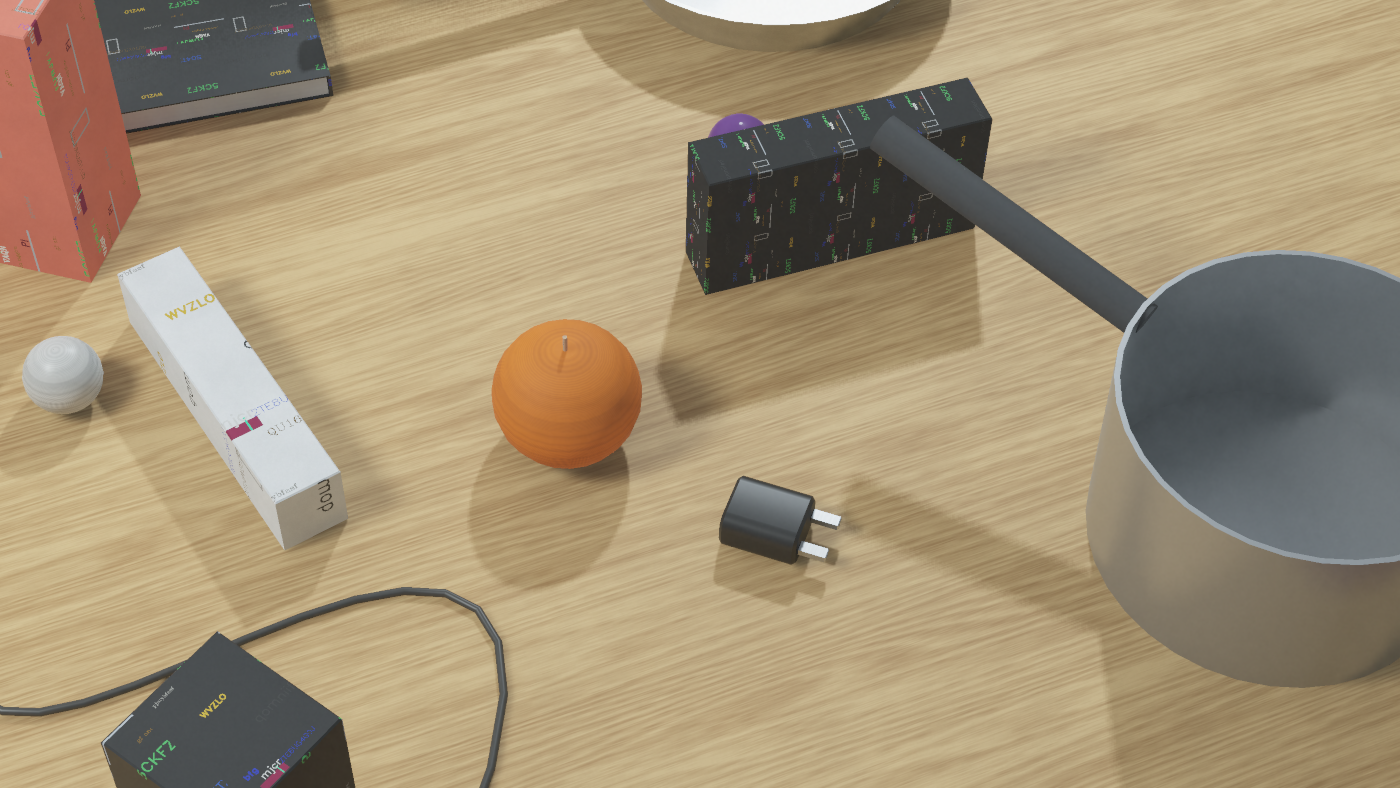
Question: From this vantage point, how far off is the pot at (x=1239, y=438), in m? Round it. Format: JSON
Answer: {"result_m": 1.3}

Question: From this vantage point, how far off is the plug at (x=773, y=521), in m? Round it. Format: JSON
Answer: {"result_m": 1.2}

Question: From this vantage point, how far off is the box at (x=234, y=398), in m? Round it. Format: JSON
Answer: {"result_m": 1.2}

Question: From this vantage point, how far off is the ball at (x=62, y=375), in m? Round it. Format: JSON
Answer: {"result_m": 1.3}

